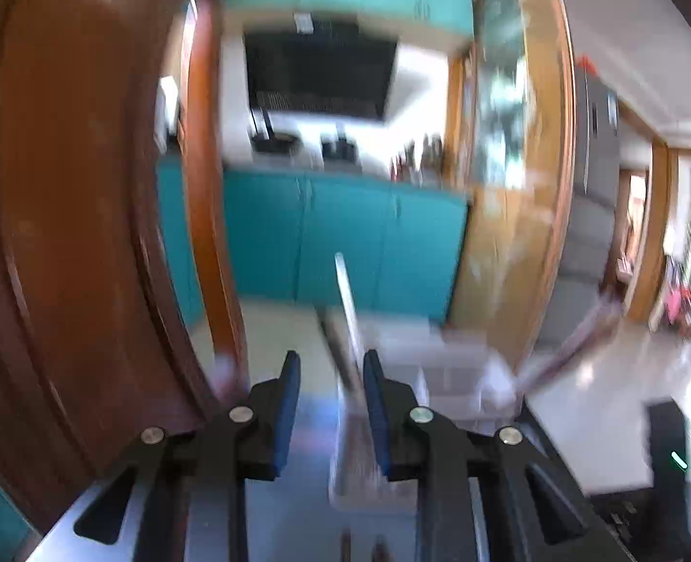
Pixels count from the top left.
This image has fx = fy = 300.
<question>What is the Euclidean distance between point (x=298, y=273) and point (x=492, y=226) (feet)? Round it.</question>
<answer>3</answer>
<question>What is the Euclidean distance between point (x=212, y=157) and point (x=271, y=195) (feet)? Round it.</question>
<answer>4</answer>
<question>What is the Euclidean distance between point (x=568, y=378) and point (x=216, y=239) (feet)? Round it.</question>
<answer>6</answer>
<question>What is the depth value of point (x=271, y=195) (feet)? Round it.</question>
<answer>5</answer>
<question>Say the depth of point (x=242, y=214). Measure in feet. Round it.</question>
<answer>5</answer>
